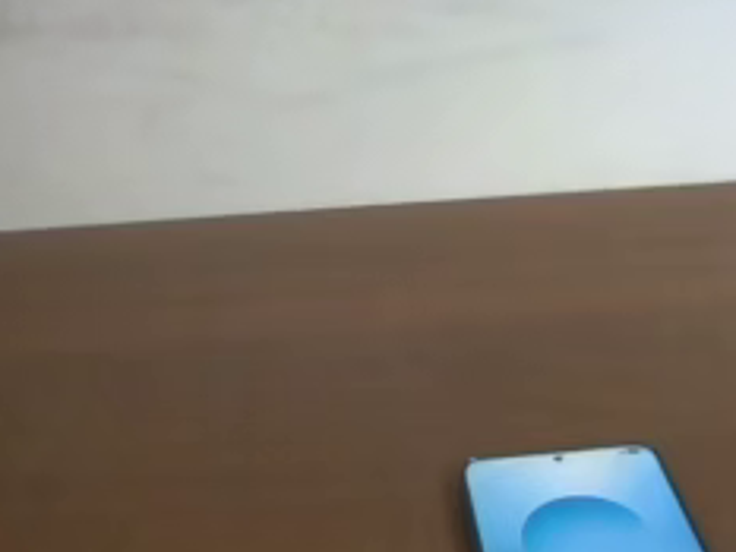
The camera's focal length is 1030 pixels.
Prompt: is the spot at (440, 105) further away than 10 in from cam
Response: yes

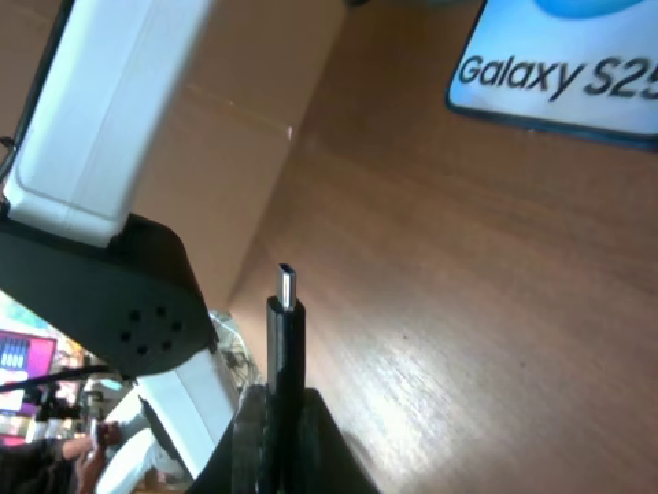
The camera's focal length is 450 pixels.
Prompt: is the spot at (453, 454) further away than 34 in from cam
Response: no

